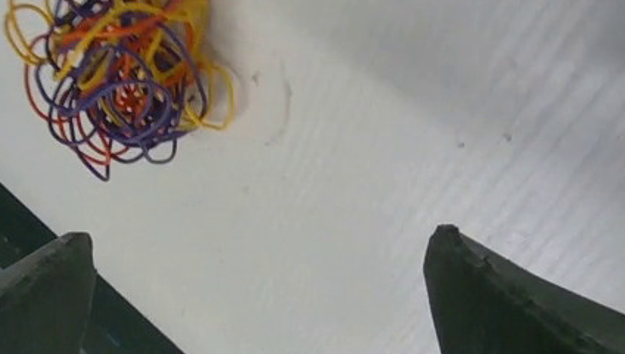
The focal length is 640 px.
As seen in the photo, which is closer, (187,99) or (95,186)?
(187,99)

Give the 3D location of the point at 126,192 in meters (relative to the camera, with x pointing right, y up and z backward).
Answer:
(-0.109, -0.009, -0.365)

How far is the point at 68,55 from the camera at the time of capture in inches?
9.47

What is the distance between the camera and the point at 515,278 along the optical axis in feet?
0.358

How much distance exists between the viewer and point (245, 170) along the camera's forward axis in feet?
0.955

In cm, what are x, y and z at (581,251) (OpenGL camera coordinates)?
(8.6, -2.4, -21.2)

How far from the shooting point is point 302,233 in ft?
0.950

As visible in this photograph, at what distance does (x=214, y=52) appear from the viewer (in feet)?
0.872

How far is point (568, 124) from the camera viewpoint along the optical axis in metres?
0.193

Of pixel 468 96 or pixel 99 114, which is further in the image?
pixel 99 114

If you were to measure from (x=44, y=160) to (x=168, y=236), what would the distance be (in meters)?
0.113

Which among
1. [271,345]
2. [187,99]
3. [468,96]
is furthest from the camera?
[271,345]

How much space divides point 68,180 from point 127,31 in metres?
0.202

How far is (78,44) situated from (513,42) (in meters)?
0.151

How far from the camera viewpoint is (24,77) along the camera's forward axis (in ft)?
1.214

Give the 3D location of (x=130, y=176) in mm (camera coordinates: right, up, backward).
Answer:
(-103, 0, -352)

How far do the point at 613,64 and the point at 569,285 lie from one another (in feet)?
0.263

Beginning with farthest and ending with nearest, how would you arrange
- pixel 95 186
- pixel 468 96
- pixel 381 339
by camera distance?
pixel 95 186, pixel 381 339, pixel 468 96

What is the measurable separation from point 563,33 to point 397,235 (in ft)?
0.344

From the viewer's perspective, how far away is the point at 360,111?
236mm

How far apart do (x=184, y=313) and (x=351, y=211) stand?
6.89 inches

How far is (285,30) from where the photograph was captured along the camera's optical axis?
0.238m

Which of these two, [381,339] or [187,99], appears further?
[381,339]
